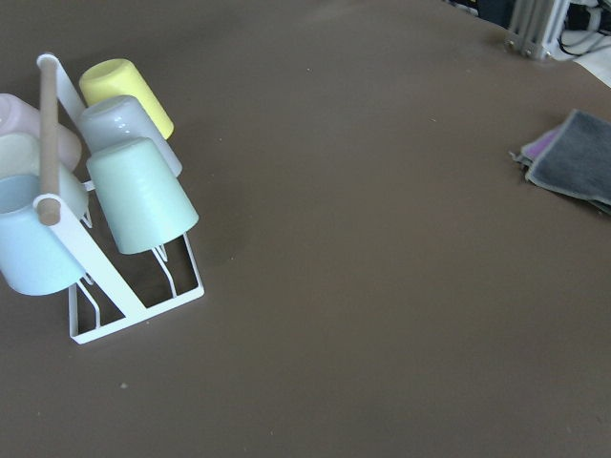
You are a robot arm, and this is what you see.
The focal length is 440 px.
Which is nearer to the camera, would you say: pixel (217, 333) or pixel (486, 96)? pixel (217, 333)
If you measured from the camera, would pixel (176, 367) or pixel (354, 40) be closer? pixel (176, 367)
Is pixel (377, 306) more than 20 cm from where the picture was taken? yes
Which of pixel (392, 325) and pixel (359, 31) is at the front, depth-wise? pixel (392, 325)
